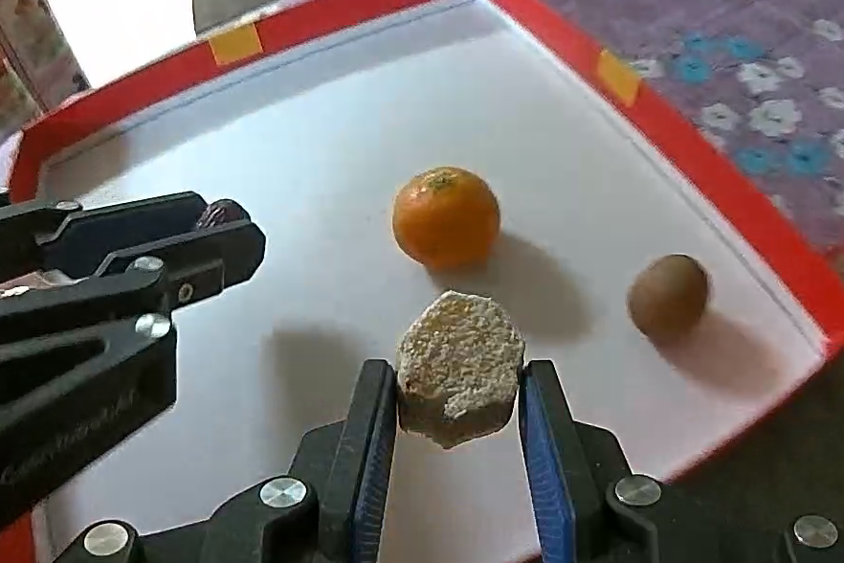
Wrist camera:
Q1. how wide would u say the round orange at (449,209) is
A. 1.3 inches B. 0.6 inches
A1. A.

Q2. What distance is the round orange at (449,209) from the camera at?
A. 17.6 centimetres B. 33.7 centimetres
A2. A.

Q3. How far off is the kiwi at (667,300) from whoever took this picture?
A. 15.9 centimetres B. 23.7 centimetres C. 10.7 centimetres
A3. A.

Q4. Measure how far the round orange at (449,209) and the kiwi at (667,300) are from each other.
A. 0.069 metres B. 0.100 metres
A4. A.

